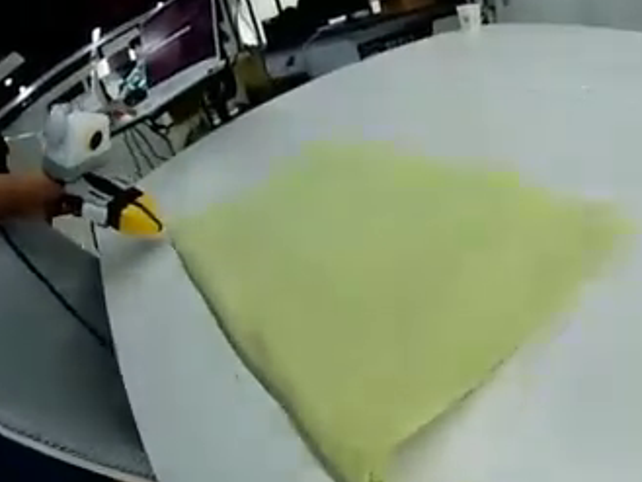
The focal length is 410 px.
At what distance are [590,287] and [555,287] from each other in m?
0.02

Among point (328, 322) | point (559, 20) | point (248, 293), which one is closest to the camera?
point (328, 322)

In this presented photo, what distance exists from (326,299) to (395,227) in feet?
0.25

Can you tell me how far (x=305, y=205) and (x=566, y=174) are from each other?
0.726ft

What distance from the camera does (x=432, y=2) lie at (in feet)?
7.87

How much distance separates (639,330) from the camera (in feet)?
0.48

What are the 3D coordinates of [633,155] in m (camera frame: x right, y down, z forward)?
(0.251, -0.083, 0.269)

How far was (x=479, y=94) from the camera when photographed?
49.3cm

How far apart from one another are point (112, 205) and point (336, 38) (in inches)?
91.30

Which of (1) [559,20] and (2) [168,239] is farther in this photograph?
(1) [559,20]

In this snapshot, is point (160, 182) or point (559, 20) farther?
point (559, 20)

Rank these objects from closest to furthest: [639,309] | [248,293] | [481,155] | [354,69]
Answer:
[639,309]
[248,293]
[481,155]
[354,69]

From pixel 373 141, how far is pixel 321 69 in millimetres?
2425

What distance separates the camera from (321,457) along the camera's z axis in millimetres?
165

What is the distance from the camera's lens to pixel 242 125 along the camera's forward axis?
794 mm

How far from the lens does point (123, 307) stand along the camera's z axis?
1.195ft

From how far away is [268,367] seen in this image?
22.4cm

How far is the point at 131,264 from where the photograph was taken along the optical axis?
44.2 centimetres

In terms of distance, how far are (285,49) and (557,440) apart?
3072 mm

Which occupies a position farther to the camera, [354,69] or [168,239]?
[354,69]

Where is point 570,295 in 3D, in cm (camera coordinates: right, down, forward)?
(12.4, 2.6, 17.9)

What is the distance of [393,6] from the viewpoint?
241.2 centimetres

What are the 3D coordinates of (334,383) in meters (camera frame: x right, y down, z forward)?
(0.005, 0.069, 0.195)
